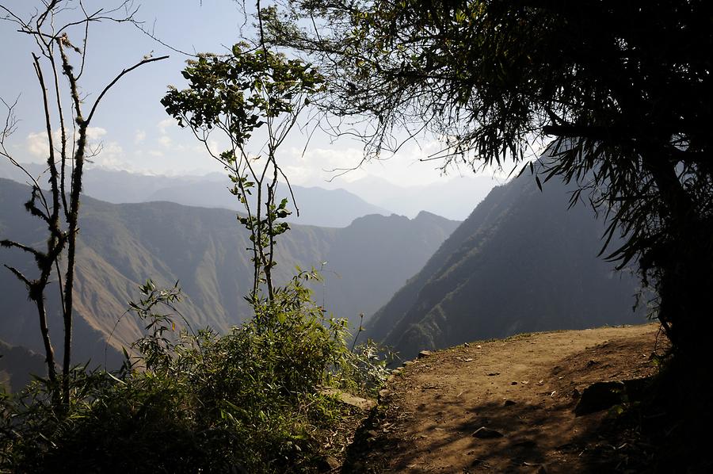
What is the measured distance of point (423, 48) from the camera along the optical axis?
4.95 meters

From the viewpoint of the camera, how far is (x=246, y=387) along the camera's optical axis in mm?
4637

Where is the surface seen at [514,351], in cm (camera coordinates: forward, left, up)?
(896, -301, -218)

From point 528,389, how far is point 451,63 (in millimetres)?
4149

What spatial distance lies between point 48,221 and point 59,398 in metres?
1.91

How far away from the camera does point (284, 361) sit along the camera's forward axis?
5.30 meters

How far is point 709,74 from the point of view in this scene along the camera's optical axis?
126 inches

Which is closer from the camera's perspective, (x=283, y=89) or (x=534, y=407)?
(x=534, y=407)

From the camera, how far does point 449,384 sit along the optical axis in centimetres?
679

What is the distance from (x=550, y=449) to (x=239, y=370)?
2.97 m

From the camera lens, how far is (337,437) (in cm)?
486

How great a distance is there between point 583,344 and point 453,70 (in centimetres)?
635

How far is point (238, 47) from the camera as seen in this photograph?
6.39m

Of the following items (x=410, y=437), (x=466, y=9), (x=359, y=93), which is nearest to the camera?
(x=466, y=9)

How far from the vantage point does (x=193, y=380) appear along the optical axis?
4.74 metres

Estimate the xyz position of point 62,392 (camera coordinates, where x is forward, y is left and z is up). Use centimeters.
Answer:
(389, 243, -129)

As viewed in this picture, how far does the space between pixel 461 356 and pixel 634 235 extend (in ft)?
17.9

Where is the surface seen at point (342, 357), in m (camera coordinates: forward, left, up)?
(5.97, 0.18, -1.52)

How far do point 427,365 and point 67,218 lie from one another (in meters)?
5.93

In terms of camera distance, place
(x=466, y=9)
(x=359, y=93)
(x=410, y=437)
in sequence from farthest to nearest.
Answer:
(x=359, y=93)
(x=410, y=437)
(x=466, y=9)

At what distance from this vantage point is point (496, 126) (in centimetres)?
474

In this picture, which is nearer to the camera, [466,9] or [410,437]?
[466,9]
